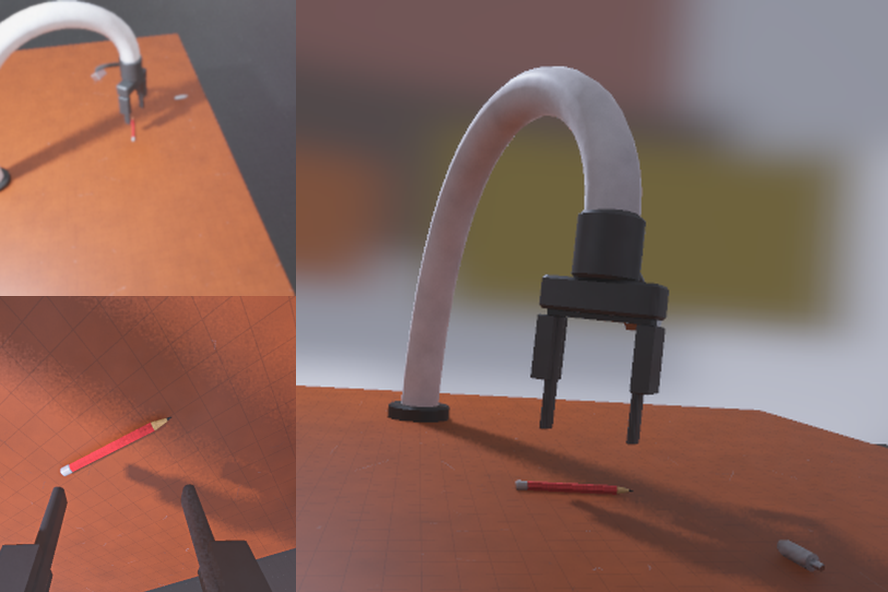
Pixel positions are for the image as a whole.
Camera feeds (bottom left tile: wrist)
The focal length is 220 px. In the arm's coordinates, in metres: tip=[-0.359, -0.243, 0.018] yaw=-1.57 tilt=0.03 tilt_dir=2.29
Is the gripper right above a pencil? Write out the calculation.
Pencil: pixel (114, 446)
Spot straight below the gripper: (124, 448)
Error right in the image ≈ -0.009 m
Error up in the image ≈ 0.009 m
Image right, in the arm's axes = (cos(yaw), sin(yaw)) = (cos(-1.57), sin(-1.57)) = (0.001, -1.000)
Image up, in the arm's axes = (-sin(yaw), cos(yaw)) = (1.000, 0.001)
Move = error right × image right + error up × image up = -0.009 × (0.001, -1.000) + 0.009 × (1.000, 0.001) = (0.009, 0.009) m
Target = tip + move = (-0.359, -0.243) + (0.009, 0.009) = (-0.350, -0.234) m
Length of the move = √(0.009² + 0.009²) = 0.013 m
Lined up (within 0.02 m)? 0.013 < 0.02, so yes
